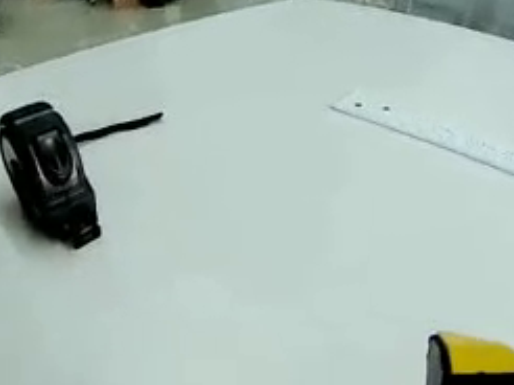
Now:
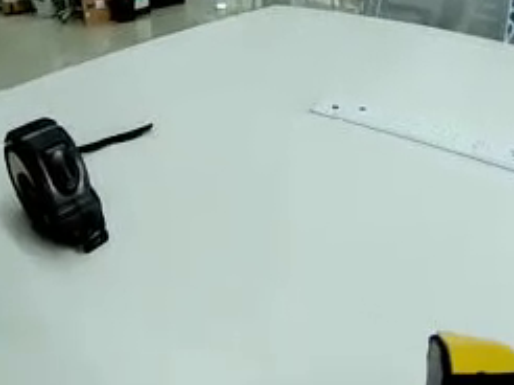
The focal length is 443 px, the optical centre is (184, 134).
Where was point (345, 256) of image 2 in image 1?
[354, 271]
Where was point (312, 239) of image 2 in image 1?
[319, 250]
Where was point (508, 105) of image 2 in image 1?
out of view
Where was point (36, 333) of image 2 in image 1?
[14, 331]
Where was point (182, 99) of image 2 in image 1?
[198, 88]
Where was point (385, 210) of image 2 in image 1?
[401, 222]
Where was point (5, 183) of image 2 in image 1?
out of view
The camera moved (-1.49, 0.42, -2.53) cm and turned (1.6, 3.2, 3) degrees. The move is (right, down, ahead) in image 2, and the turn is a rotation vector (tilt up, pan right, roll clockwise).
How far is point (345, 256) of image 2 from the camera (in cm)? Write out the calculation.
Same point in image 1: (354, 271)
Lens distortion: too large to triangulate
Depth by eye ≈ 29.3 cm
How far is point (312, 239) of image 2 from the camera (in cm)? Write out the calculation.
Same point in image 1: (319, 250)
Lens distortion: too large to triangulate
Depth by eye ≈ 31.4 cm
